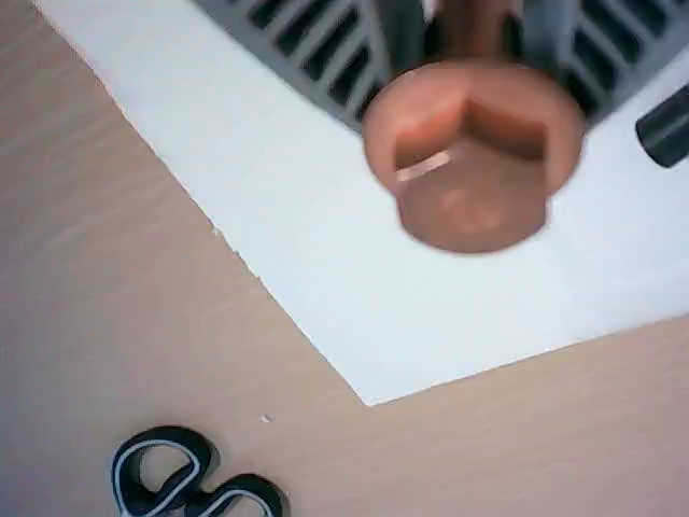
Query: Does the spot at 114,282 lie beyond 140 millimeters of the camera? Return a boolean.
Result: true
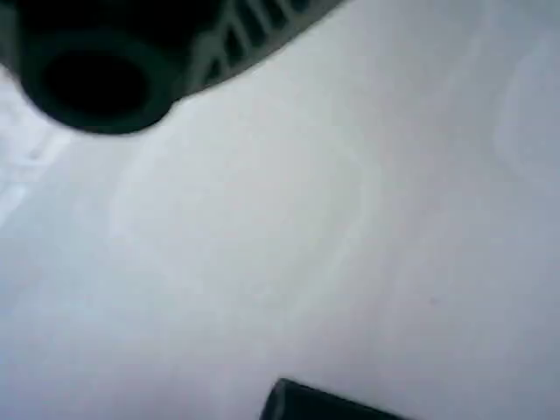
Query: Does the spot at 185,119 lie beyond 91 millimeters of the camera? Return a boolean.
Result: true
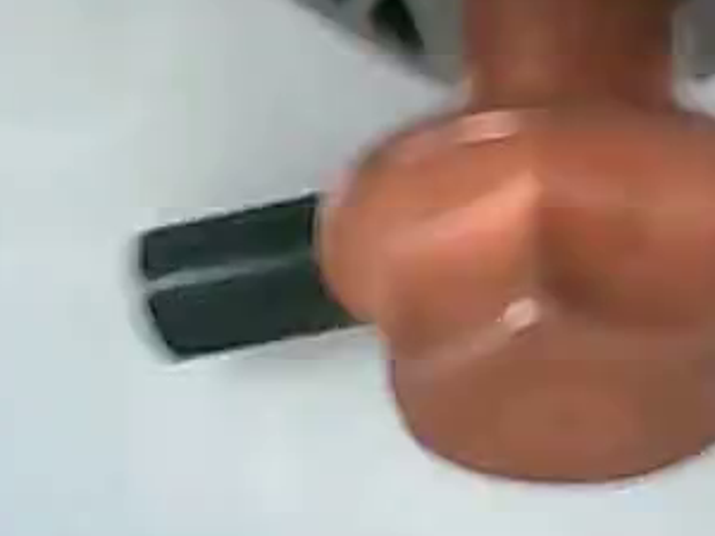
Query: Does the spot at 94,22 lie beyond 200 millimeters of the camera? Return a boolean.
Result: true
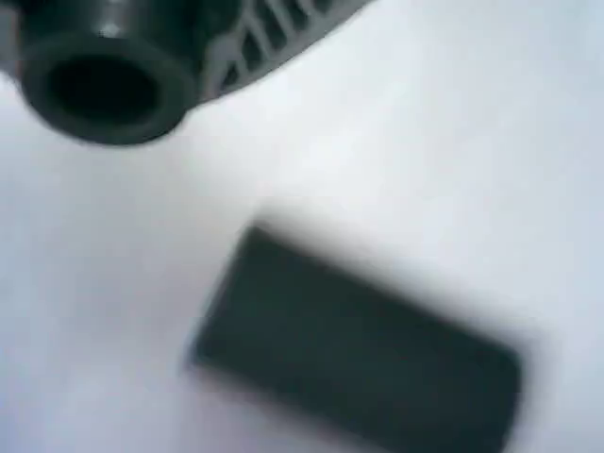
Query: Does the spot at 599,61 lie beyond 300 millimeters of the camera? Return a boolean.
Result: false
